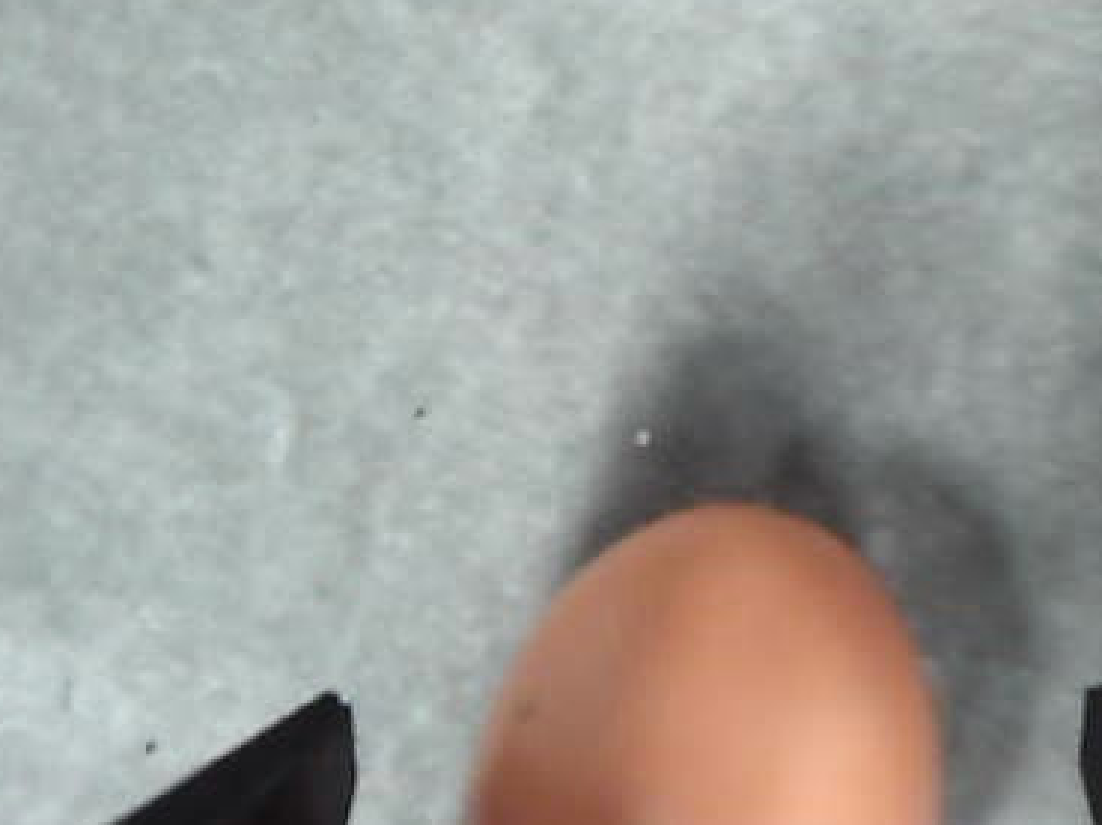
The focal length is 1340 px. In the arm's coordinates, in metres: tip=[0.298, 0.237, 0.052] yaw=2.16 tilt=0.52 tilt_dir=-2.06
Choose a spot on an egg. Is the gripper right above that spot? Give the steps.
Egg: at (701, 817)
Going straight down, the gripper lands at: (728, 732)
Error right in the image ≈ 0.001 m
Error up in the image ≈ -0.006 m
Image right, in the arm's axes = (cos(yaw), sin(yaw)) = (cos(2.16), sin(2.16)) = (-0.556, 0.831)
Image up, in the arm's axes = (-sin(yaw), cos(yaw)) = (-0.831, -0.556)
Move = error right · image right + error up · image up = 0.001 · (-0.556, 0.831) + (-0.006) · (-0.831, -0.556) = (0.004, 0.004) m
New position = tip + move = (0.298, 0.237) + (0.004, 0.004) = (0.302, 0.241) m
Distance to move = √(0.004² + 0.004²) = 0.006 m
Lined up (within 0.02 m)? 0.006 < 0.02, so yes
